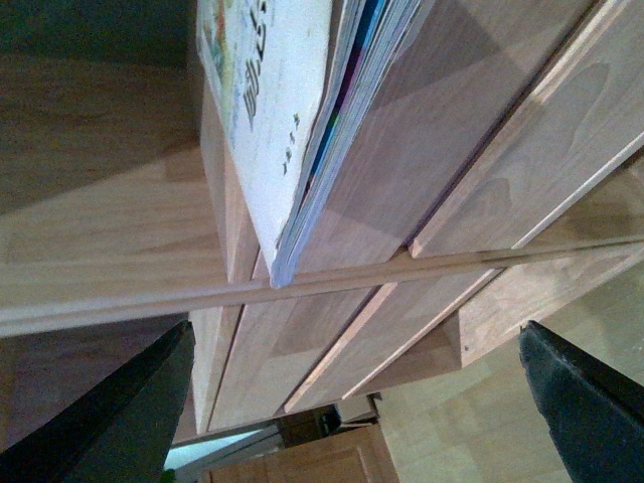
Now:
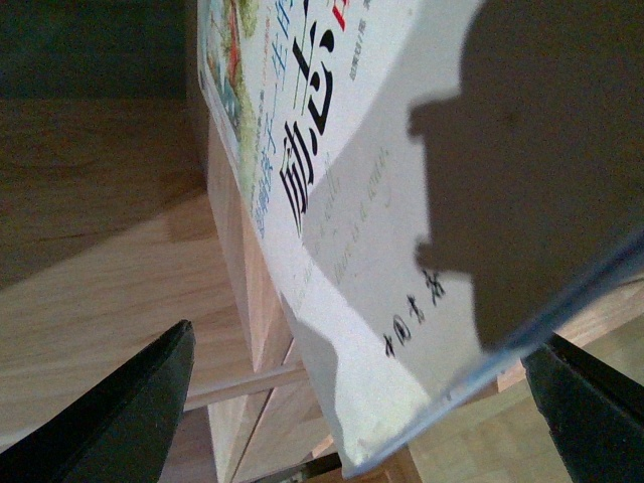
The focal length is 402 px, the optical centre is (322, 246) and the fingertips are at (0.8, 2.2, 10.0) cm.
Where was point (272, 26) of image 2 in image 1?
[240, 0]
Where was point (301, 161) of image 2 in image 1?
[253, 82]
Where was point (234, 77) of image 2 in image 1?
[220, 37]
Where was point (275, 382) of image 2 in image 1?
[245, 297]
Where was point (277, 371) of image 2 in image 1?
[247, 286]
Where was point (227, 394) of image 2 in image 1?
[207, 302]
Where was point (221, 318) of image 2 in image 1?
[205, 241]
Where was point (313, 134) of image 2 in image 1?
[258, 63]
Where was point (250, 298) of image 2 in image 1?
[227, 220]
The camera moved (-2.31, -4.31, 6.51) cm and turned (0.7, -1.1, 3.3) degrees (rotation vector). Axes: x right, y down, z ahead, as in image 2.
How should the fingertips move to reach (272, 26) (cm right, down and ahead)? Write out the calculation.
In image 1: (240, 0)
Lens distortion: small
Corrected for the turn = (240, 0) rotated by (-0.7, 1.1, -3.3) degrees = (235, 13)
Disparity in x = 235 - 272 = -37 px
Pixels from centre = 235 - 322 = -87 px
Depth = (focal length * move right - pixels from centre * move ahead) / disparity = (402 * (-2.31) - (-87) * 6.51) / (-37) = (-928.62 - (-566.37)) / (-37) = -362.25 / (-37) = 9.8 cm
Right of the camera = (x - centre x) * depth / focal length = (272 - 322) * 9.8 / 402 = -1.2 cm
Down from the camera = (y - centre y) * depth / focal length = (26 - 246) * 9.8 / 402 = -5.4 cm
From the fingertips = (right, down, depth) - fingertips = (-1.2, -5.4, 9.8) - (0.8, 2.2, 10.0) = (-2.0, -7.6, -0.2) cm
Between the fingers? no
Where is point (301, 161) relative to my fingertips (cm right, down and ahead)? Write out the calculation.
In image 1: (253, 82)
Lens distortion: small
Corrected for the turn = (253, 82) rotated by (-0.7, 1.1, -3.3) degrees = (252, 92)
Disparity in y = 92 - 161 = -69 px
Pixels from centre = 92 - 246 = -154 px
Depth = (focal length * move down - pixels from centre * move ahead) / disparity = (402 * (-4.31) - (-154) * 6.51) / (-69) = (-1732.62 - (-1002.54)) / (-69) = -730.08 / (-69) = 10.6 cm
Right of the camera = (x - centre x) * depth / focal length = (301 - 322) * 10.6 / 402 = -0.6 cm
Down from the camera = (y - centre y) * depth / focal length = (161 - 246) * 10.6 / 402 = -2.2 cm
From the fingertips = (right, down, depth) - fingertips = (-0.6, -2.2, 10.6) - (0.8, 2.2, 10.0) = (-1.4, -4.4, 0.6) cm
Between the fingers? no
